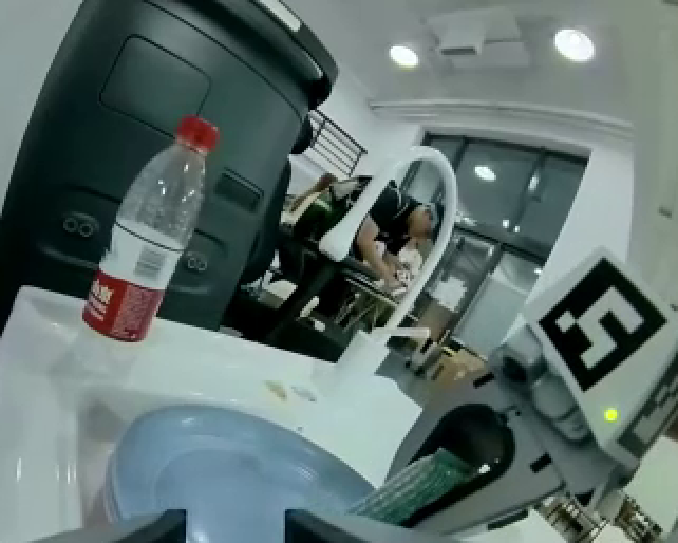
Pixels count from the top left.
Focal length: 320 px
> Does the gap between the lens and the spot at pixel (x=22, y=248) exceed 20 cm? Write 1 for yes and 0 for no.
1
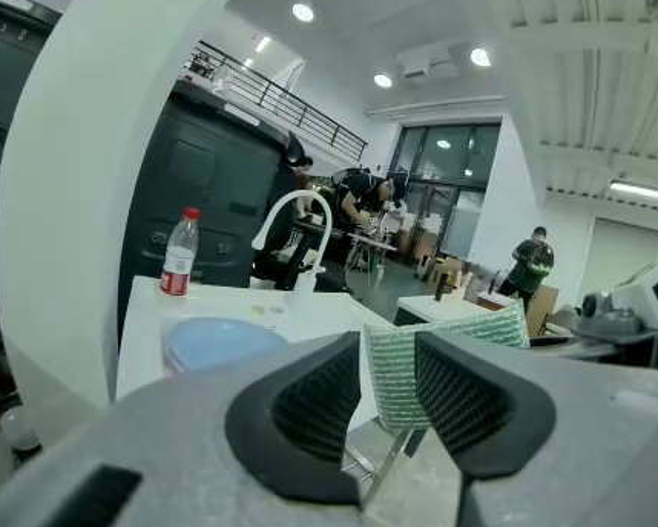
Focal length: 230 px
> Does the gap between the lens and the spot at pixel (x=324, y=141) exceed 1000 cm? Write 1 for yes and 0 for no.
0
